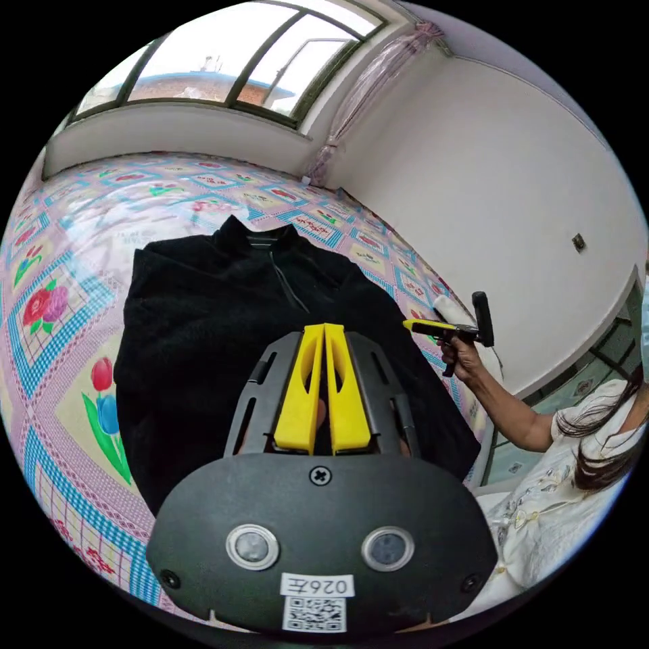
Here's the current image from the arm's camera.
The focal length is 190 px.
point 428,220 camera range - 1163 mm
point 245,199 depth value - 621 mm
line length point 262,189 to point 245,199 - 241 mm
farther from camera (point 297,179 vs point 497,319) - Point 297,179
